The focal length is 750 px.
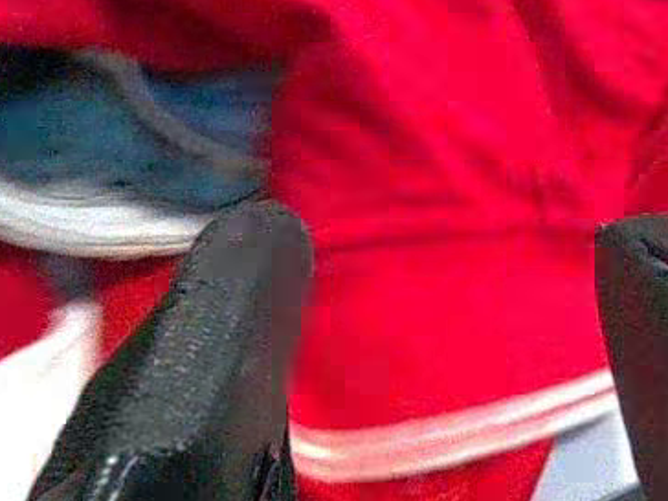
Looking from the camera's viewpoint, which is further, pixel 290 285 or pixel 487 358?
pixel 487 358

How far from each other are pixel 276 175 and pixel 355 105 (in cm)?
3.2

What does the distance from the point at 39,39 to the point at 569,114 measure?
0.165 m

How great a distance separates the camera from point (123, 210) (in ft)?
0.814

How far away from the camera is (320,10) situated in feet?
0.595

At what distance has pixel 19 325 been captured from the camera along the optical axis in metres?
0.240

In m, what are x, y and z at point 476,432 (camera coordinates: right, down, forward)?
(0.033, 0.042, 0.172)

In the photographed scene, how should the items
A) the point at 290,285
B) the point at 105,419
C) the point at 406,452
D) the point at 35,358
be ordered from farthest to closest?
1. the point at 35,358
2. the point at 406,452
3. the point at 290,285
4. the point at 105,419

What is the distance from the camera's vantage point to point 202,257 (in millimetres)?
80

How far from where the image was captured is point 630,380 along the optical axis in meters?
0.086

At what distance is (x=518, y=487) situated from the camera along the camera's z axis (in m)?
0.173

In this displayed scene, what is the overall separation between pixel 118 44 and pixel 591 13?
0.160m

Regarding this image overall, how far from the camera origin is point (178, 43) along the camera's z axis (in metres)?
0.208

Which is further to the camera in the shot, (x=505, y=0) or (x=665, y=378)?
(x=505, y=0)

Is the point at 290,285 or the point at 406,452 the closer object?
the point at 290,285

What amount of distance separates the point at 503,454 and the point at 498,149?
0.083 m

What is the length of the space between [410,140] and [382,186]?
1.4 centimetres

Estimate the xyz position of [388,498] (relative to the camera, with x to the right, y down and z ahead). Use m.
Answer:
(0.012, 0.055, 0.170)

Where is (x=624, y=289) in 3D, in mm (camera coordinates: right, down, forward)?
(35, 5, 87)

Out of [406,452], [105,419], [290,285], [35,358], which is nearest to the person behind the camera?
[105,419]

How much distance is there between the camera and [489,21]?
0.740ft

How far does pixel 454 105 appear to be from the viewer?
0.206m

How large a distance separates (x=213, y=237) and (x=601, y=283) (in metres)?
0.051
